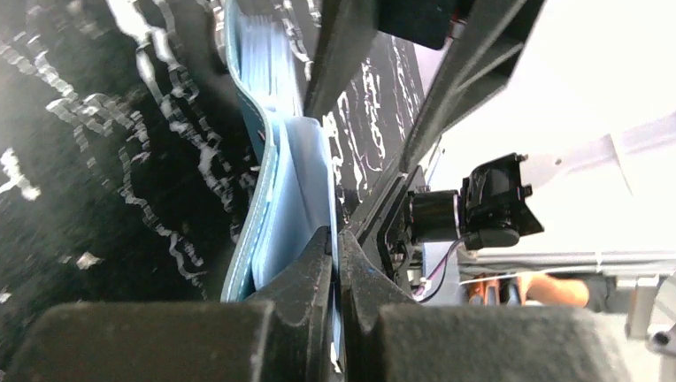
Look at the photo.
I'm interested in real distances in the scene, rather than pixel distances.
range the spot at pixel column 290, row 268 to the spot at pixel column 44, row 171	9.1 cm
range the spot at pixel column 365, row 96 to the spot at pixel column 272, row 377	38.1 cm
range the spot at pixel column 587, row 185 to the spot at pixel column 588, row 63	30.8 cm
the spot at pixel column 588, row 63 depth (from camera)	56.7 cm
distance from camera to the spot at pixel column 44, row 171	12.5 cm
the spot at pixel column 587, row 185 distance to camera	36.4 cm
